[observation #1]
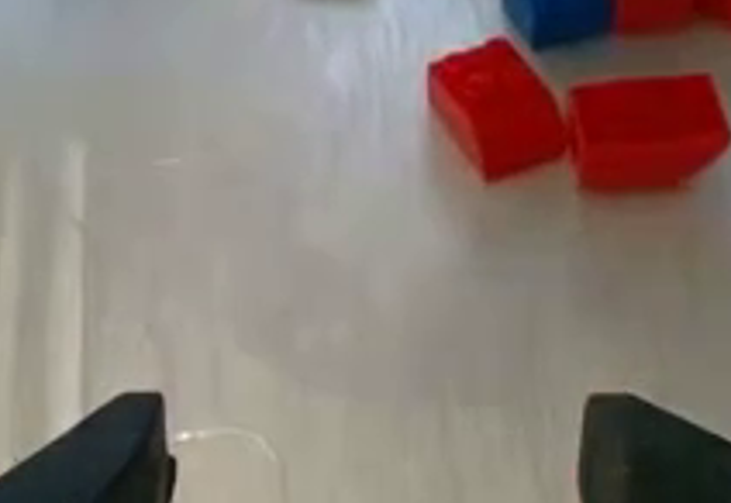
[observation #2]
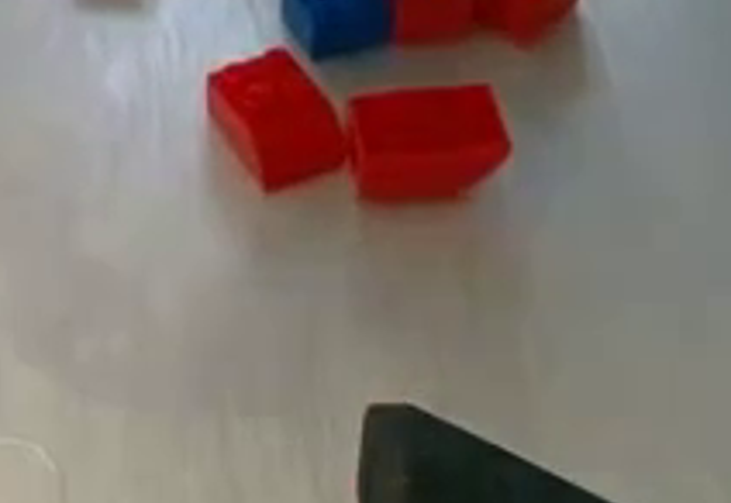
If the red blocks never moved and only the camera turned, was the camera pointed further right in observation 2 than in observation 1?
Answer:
Yes.
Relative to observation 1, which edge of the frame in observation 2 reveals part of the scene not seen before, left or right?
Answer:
Right.
